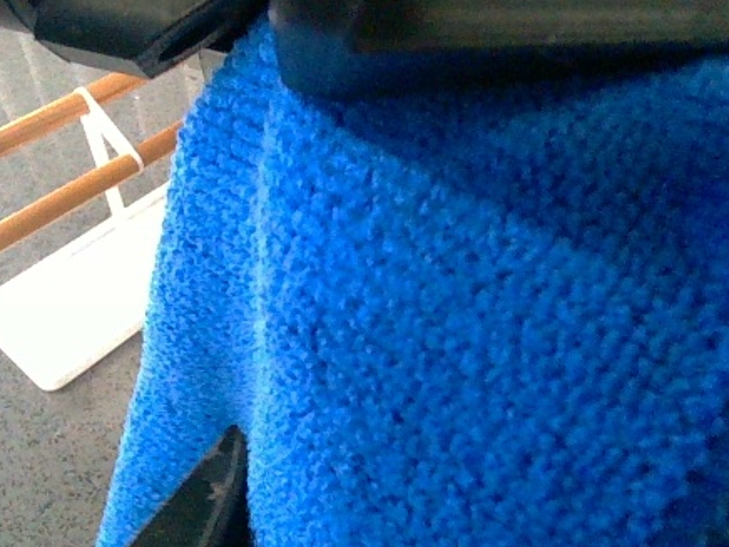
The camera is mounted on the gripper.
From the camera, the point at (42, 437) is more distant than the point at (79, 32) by 29.5 centimeters.
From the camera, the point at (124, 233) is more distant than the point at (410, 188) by 44.6 centimeters.
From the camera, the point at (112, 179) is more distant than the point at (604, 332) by 34.0 centimeters.
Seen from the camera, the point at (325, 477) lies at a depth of 6.4 centimeters.
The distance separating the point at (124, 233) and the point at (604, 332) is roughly 49.6 centimeters.
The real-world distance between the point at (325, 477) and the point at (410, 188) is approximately 2.9 centimeters.
